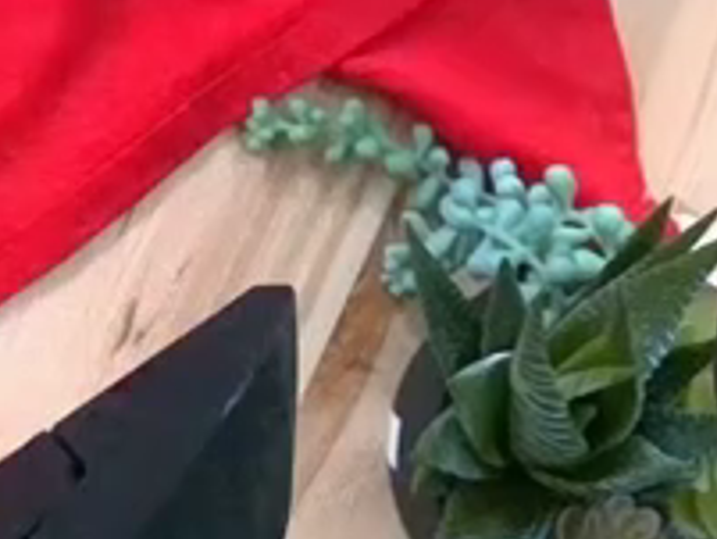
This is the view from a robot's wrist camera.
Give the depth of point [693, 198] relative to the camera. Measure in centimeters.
About 38.7 cm from the camera.
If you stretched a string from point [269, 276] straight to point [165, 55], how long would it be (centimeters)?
Straight line: 6.4 cm.
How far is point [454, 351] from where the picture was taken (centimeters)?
That's 26.3 cm.
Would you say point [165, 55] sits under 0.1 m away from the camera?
No.
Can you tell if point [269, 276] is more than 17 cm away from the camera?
Yes.
